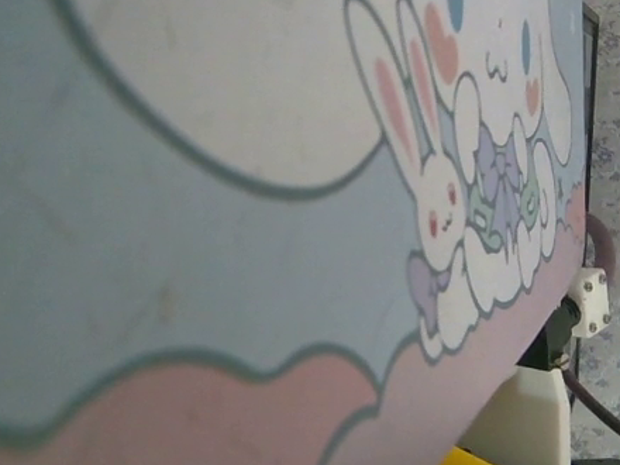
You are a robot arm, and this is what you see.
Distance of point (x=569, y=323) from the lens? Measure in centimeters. 16.8cm.
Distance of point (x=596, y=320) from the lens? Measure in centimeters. 17.8cm.
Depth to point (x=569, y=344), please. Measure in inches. 6.7in.
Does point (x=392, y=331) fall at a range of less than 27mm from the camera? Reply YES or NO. NO.
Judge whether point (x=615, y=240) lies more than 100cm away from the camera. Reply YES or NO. NO.
